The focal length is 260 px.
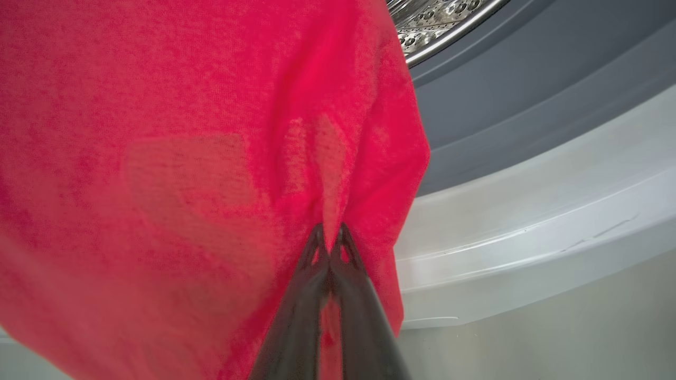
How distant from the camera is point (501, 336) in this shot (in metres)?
0.373

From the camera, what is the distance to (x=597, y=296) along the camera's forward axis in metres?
0.442

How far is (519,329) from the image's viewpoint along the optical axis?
385 millimetres

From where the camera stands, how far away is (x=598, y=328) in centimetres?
40.5

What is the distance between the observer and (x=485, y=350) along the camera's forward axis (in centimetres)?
35.7

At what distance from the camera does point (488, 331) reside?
374mm

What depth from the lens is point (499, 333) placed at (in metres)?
0.375

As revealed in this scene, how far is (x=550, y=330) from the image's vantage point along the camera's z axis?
390 millimetres

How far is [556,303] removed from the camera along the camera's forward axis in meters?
0.422
